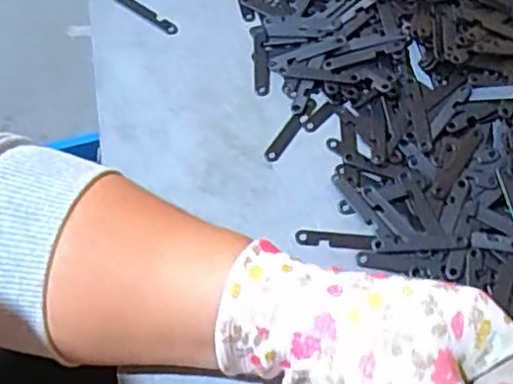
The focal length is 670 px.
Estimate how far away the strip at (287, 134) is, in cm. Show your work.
Endpoints: (302, 114), (267, 161)
Physical span ≈ 3.5 cm
Apparent span = √((302 - 267)² + (161 - 114)²) = 59 px
Distance from the camera = focal length × physical span / apparent span = 670 × 3.5 / 59 = 39.7 cm
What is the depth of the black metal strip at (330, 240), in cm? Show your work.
Endpoints: (295, 236), (373, 243)
Physical span ≈ 4.4 cm
Apparent span = √((373 - 295)² + (243 - 236)²) = 78 px
Distance from the camera = focal length × physical span / apparent span = 670 × 4.4 / 78 = 37.8 cm
